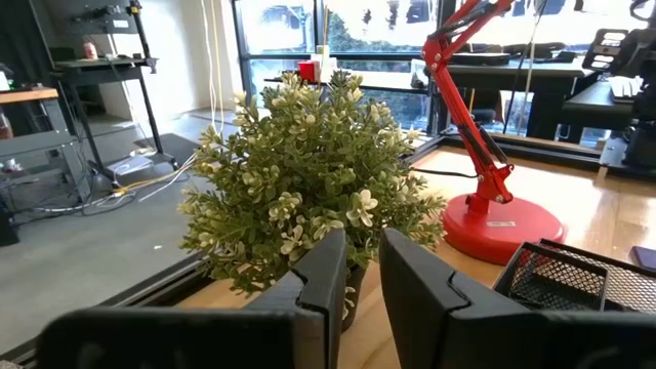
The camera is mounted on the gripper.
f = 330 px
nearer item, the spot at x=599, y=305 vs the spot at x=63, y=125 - The spot at x=599, y=305
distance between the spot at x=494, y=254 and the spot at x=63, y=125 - 3.10 metres
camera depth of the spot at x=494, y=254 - 0.38 metres
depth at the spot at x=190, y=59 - 4.29 metres
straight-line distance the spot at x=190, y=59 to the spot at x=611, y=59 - 4.66 metres
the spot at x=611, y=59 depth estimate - 0.47 metres
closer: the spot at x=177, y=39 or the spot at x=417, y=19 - The spot at x=417, y=19
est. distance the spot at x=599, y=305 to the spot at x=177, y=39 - 4.80 metres
